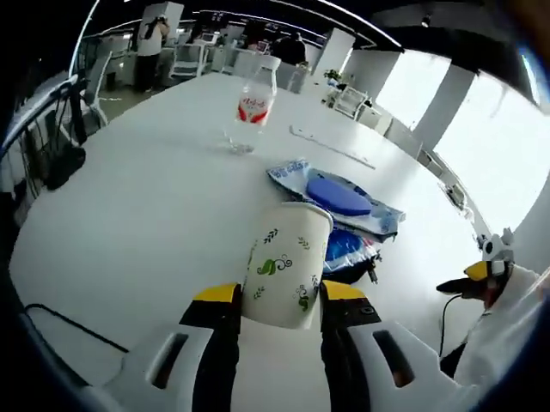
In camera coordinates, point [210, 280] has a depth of 160 millimetres.
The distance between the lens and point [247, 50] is 1699 millimetres.
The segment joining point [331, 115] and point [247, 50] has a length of 1941 millimetres.
